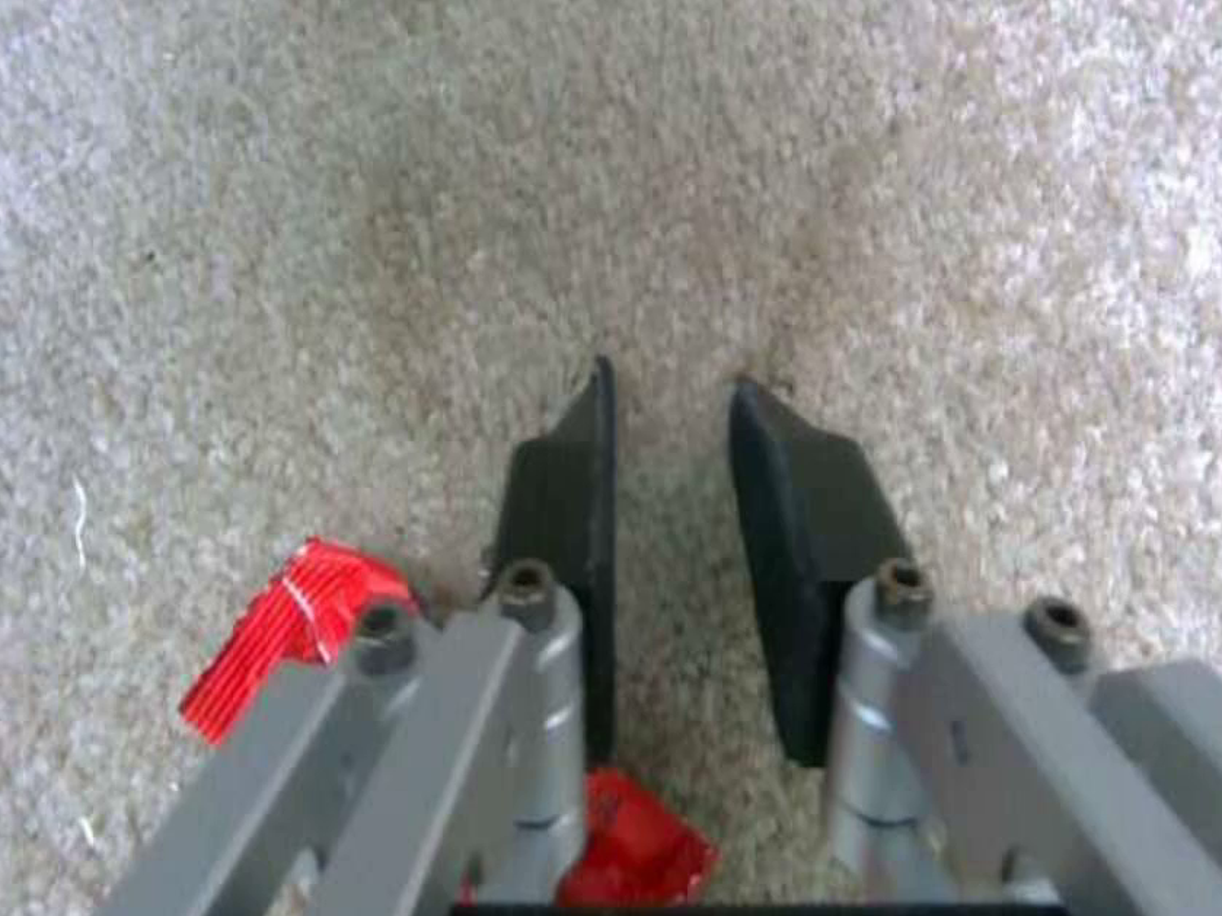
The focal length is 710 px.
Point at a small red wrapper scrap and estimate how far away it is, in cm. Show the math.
Pixel: (299, 618)
Endpoints: (188, 692), (381, 561)
Apparent size = √((381 - 188)² + (692 - 561)²) = 233 px
Physical size ≈ 3.5 cm
Distance from the camera = focal length · physical size / apparent size = 710 · 3.5 / 233 = 10.7 cm
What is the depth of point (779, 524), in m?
0.094
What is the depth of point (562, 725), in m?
0.081
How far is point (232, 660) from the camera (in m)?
0.113
